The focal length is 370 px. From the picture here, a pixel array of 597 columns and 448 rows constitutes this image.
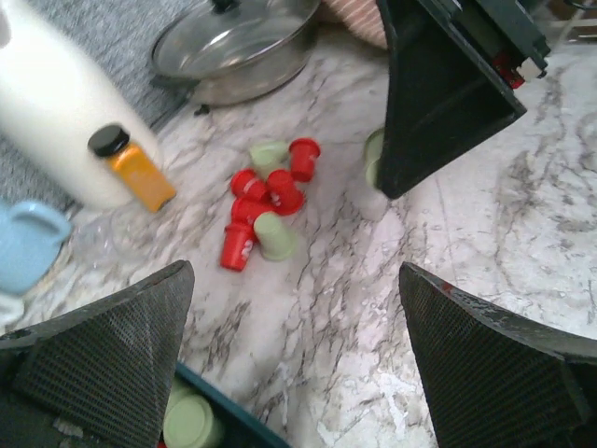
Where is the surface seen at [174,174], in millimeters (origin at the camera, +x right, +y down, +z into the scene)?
(-167, -69, 493)

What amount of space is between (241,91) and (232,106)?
4.6 cm

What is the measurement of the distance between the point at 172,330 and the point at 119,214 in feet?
1.272

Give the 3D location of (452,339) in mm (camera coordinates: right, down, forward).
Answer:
(41, 30, 96)

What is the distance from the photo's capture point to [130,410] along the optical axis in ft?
0.322

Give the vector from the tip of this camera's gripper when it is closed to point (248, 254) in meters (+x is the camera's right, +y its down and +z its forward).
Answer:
(-0.043, 0.011, 0.214)

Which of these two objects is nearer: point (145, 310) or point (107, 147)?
point (145, 310)

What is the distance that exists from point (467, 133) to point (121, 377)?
18.1cm

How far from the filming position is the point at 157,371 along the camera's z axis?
0.380 feet

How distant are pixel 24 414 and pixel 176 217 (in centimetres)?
39.2

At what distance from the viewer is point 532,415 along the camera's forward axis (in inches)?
2.51

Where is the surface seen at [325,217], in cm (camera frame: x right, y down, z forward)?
(2.8, -0.8, 37.8)

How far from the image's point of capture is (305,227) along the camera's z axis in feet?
1.240

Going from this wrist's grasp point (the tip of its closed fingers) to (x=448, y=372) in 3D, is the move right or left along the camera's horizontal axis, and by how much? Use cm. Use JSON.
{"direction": "right", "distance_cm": 4.7}

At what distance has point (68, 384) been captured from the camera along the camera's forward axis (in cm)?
7.3

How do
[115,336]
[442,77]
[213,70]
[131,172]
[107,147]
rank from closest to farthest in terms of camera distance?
[115,336] < [442,77] < [107,147] < [131,172] < [213,70]

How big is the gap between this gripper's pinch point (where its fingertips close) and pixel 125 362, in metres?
0.069

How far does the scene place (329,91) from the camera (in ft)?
1.662

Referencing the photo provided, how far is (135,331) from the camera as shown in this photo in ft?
0.333

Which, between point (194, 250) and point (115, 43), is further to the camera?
point (115, 43)

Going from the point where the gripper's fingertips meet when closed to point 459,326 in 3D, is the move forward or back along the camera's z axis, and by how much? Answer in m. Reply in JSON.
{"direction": "back", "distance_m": 0.058}

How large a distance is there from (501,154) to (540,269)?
132 mm

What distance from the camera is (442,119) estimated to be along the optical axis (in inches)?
7.30

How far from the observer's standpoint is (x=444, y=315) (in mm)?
101

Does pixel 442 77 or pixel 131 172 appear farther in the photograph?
pixel 131 172

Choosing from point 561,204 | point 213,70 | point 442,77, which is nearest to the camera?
point 442,77

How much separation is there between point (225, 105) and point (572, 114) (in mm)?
442
